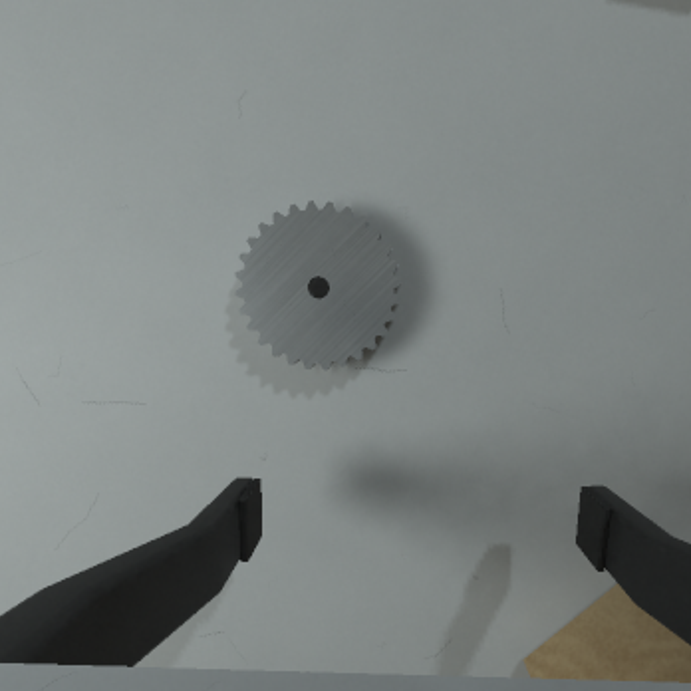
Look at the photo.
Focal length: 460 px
Question: Going by the picture from the wrist, should the gripper shift up or shift down to point at the gear?
Answer: up

Question: Can you confirm the jaws are lined up with the surface at (606,221) to within 2 inches? Yes or no?
Answer: no

Question: Is the gear positioned to the left or right of the gripper in this frame?
Answer: left

